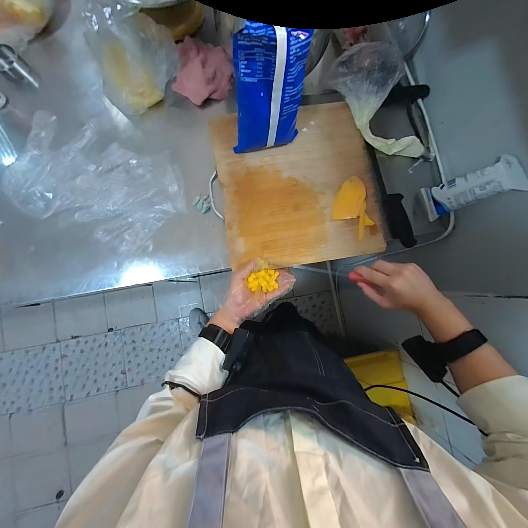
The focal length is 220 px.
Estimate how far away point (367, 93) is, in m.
0.464
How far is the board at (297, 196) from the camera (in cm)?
49.4
